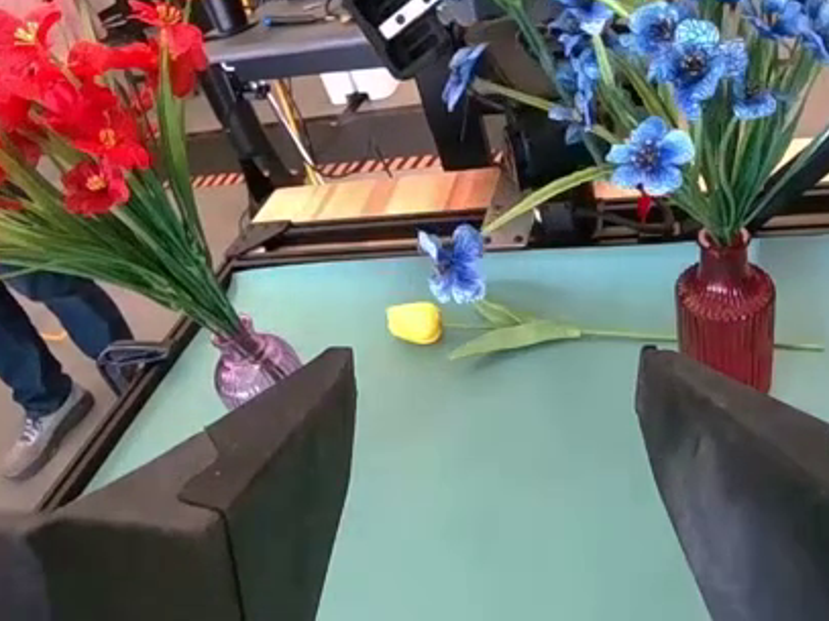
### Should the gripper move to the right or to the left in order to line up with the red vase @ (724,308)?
right

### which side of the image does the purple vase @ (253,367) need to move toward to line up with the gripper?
right

